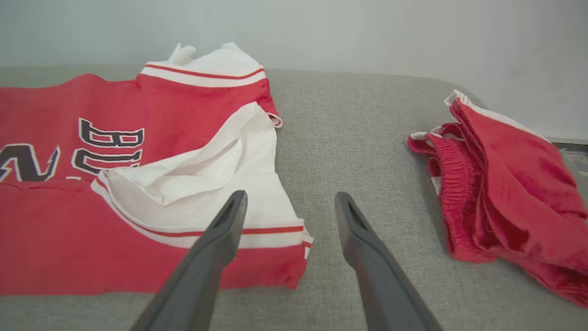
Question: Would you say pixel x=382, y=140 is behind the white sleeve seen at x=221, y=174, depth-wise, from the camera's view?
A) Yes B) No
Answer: A)

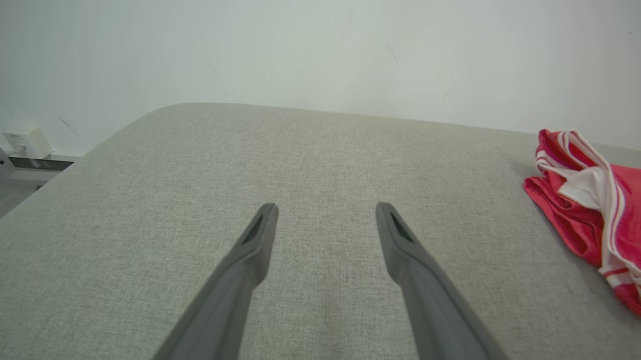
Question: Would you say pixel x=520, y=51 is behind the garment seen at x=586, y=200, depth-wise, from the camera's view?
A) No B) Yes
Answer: B)

